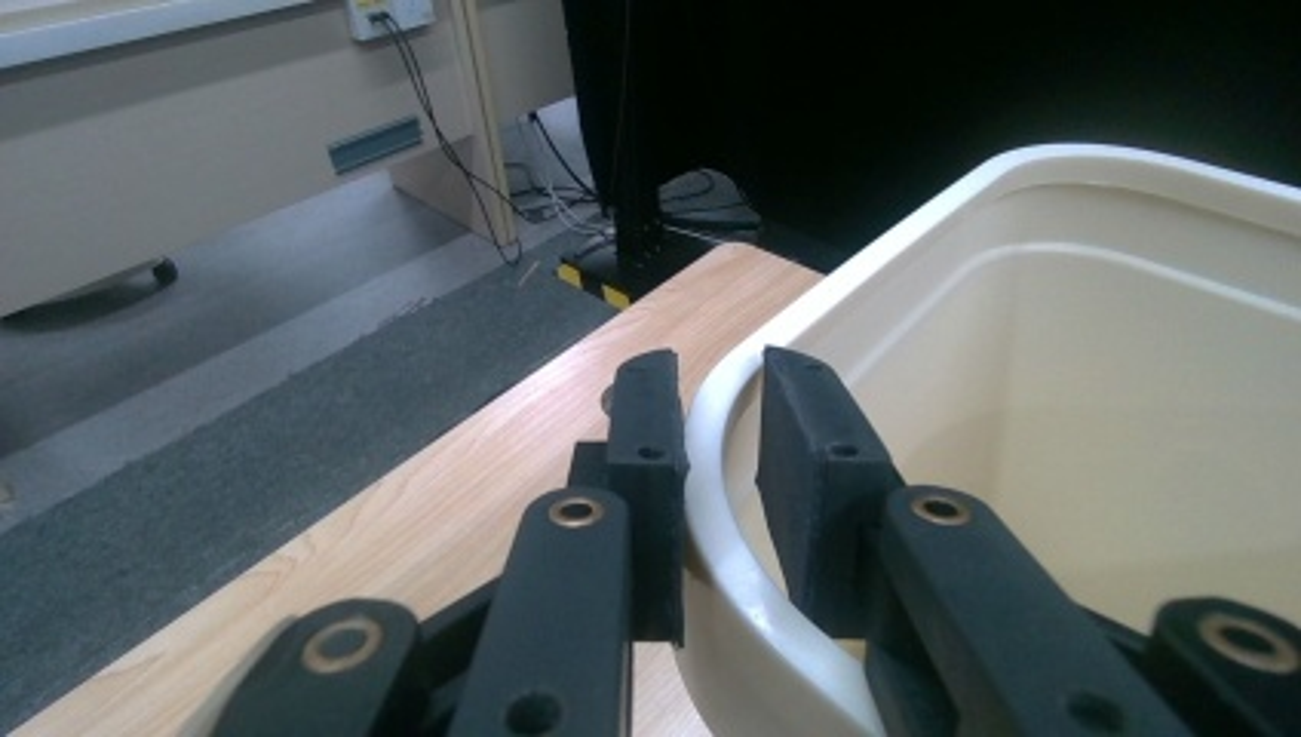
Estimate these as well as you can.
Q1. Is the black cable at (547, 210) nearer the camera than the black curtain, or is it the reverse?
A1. Looks like the black curtain.

